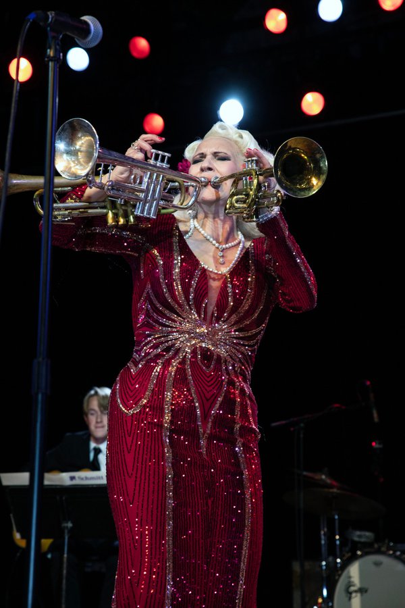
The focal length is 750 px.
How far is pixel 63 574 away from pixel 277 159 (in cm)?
345

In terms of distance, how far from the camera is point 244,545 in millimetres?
2520

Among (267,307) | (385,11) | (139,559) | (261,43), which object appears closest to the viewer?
(139,559)

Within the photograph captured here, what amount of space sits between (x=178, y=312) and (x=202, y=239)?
0.37m

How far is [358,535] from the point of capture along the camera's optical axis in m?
5.72

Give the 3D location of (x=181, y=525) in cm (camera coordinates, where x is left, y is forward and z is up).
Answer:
(7, 245, -73)

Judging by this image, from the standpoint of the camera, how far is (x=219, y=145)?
3.11 meters

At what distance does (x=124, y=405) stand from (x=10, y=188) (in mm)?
1007

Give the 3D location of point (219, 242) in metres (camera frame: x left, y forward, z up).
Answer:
(-0.06, 2.93, 0.24)

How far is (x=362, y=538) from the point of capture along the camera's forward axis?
5688 mm

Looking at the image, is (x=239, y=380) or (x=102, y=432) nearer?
(x=239, y=380)

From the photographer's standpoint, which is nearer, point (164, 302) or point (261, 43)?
point (164, 302)

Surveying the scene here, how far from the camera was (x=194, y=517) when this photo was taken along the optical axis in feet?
8.12

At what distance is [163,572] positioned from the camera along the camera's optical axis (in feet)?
7.77

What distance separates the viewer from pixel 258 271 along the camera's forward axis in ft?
9.51

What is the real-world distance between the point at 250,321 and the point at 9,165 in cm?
111

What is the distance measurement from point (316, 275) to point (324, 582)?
8.13ft

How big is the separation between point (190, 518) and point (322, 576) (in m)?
3.58

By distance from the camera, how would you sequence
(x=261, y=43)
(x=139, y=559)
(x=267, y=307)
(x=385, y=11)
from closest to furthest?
1. (x=139, y=559)
2. (x=267, y=307)
3. (x=385, y=11)
4. (x=261, y=43)

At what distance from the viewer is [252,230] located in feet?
10.0

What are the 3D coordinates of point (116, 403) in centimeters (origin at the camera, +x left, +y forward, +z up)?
(30, 259, -34)

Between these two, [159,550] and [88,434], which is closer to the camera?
[159,550]

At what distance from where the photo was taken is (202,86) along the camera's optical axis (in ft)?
19.4
